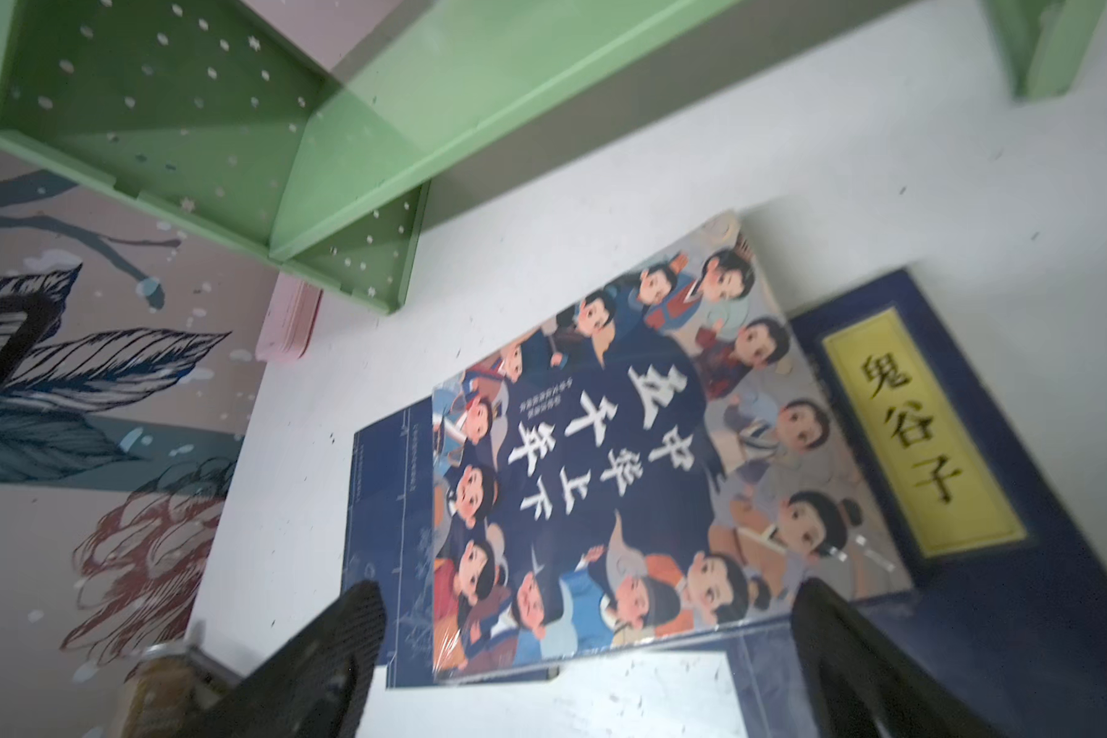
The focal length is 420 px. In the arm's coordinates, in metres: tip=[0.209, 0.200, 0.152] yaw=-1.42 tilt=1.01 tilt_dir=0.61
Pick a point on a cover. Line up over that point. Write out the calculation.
Cover: at (650, 486)
Going straight down, the gripper lands at: (722, 574)
Offset right in the image: about -0.029 m
Offset up in the image: about 0.034 m
Image right, in the arm's axes = (cos(yaw), sin(yaw)) = (cos(-1.42), sin(-1.42)) = (0.150, -0.989)
Image up, in the arm's axes = (-sin(yaw), cos(yaw)) = (0.989, 0.150)
Move = offset right * image right + offset up * image up = -0.029 * (0.150, -0.989) + 0.034 * (0.989, 0.150) = (0.029, 0.034) m
Target = tip + move = (0.209, 0.200) + (0.029, 0.034) = (0.238, 0.234) m
Length of the move = sqrt(0.029^2 + 0.034^2) = 0.045 m
Already lined up (within 0.02 m)? 0.045 >= 0.02, so no
